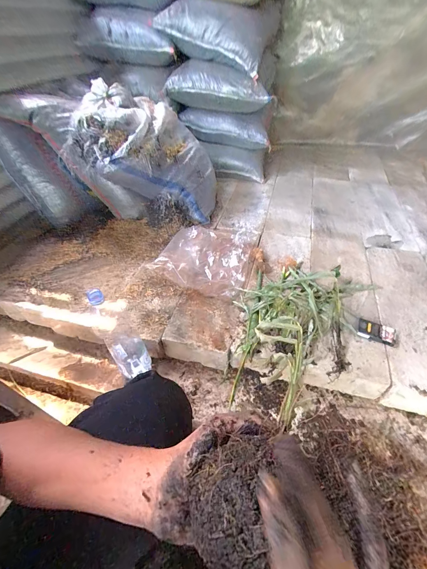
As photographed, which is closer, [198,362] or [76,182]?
[198,362]

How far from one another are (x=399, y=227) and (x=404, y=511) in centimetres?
98.1

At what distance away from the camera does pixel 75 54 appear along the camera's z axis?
106.8 centimetres

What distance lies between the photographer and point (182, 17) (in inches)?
42.98

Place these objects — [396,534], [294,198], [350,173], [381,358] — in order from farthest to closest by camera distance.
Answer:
1. [350,173]
2. [294,198]
3. [381,358]
4. [396,534]

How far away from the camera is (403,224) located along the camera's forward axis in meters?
1.130

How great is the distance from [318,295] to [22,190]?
3.885 ft

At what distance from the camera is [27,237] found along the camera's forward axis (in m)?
1.113

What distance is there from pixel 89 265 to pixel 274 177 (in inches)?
43.92

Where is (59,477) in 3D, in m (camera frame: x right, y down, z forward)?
(-0.151, 0.188, 0.258)

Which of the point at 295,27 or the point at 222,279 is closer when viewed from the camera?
the point at 222,279

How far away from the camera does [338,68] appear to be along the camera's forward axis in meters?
1.570

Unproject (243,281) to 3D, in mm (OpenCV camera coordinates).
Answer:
(104, -11, 914)

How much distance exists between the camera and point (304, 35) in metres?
1.606

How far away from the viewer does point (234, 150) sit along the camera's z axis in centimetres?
140.9

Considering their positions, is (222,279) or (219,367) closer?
(219,367)

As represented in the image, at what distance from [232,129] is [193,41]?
408 mm

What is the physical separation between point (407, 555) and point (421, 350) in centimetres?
43.5

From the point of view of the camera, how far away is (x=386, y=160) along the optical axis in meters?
1.633

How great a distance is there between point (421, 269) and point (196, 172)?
36.63 inches

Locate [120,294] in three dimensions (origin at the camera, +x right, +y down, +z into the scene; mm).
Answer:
(-309, 33, 878)

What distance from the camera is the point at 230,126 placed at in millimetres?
1384

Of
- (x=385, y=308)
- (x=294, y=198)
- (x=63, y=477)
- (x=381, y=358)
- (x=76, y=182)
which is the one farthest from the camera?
(x=294, y=198)
